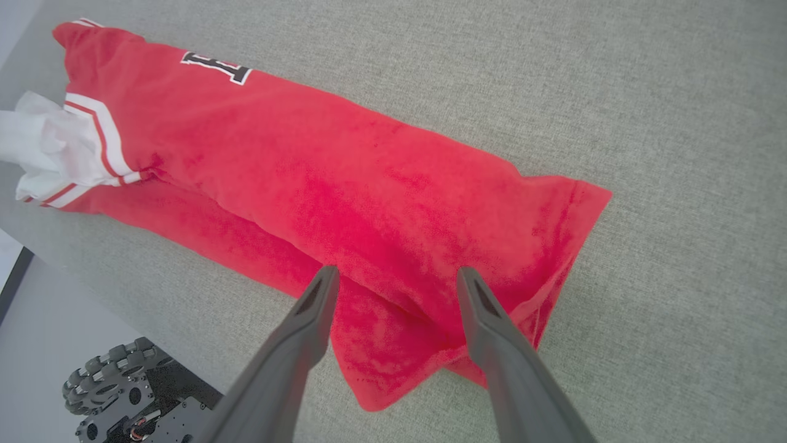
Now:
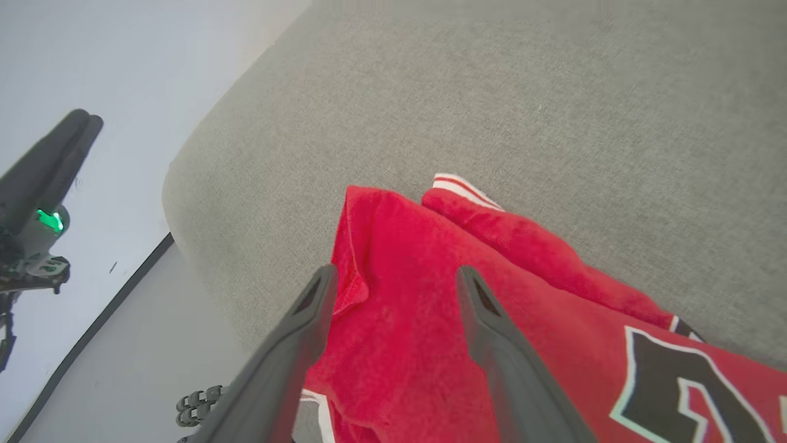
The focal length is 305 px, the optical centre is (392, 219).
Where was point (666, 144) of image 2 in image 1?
out of view
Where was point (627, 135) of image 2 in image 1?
out of view
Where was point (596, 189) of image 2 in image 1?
[284, 18]
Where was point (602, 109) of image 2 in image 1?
out of view
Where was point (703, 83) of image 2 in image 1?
out of view
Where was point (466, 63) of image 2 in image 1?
out of view
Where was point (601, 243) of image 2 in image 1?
[287, 53]
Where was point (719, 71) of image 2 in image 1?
out of view
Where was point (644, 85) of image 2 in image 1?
out of view
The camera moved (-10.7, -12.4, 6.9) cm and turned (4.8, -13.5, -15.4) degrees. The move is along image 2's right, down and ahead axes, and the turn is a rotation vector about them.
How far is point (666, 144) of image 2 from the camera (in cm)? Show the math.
Same point in image 1: out of view, so can't triangulate
Depth by eye ≈ 17.6 cm
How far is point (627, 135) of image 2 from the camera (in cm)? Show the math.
Same point in image 1: out of view, so can't triangulate
Depth by eye ≈ 18.6 cm
